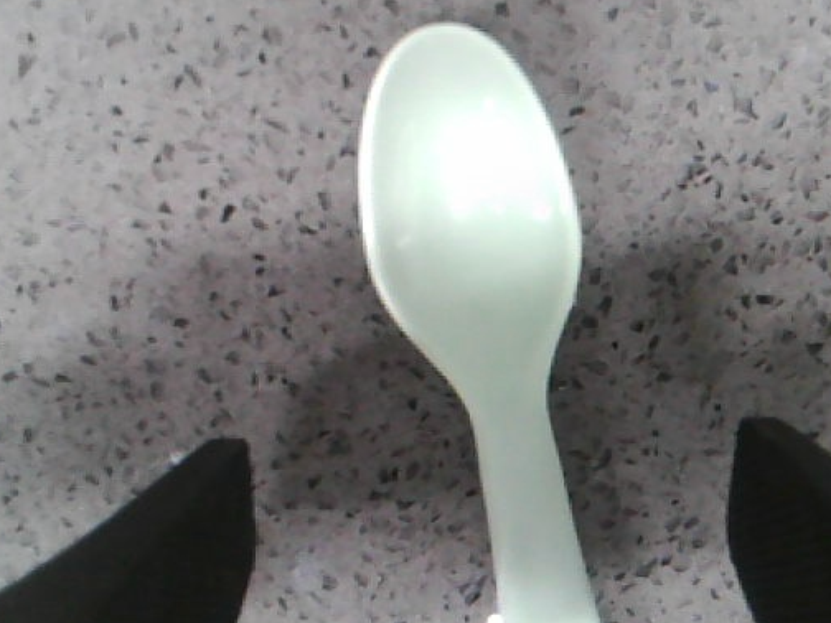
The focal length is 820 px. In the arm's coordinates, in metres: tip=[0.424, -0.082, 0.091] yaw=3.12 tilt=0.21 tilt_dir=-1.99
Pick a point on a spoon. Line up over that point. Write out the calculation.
Spoon: pixel (474, 244)
Where the gripper would land: (477, 444)
Gap right in the picture: about -0.002 m
Gap up in the picture: about 0.033 m
Picture right, in the arm's axes = (cos(yaw), sin(yaw)) = (cos(3.12), sin(3.12)) = (-1.000, 0.022)
Picture up, in the arm's axes = (-sin(yaw), cos(yaw)) = (-0.022, -1.000)
Move = gap right * picture right + gap up * picture up = -0.002 * (-1.000, 0.022) + 0.033 * (-0.022, -1.000) = (0.001, -0.033) m
New position = tip + move = (0.424, -0.082) + (0.001, -0.033) = (0.425, -0.115) m
Length of the move = sqrt(0.001^2 + (-0.033)^2) = 0.033 m
Lined up already (within 0.02 m)? 0.033 >= 0.02, so no
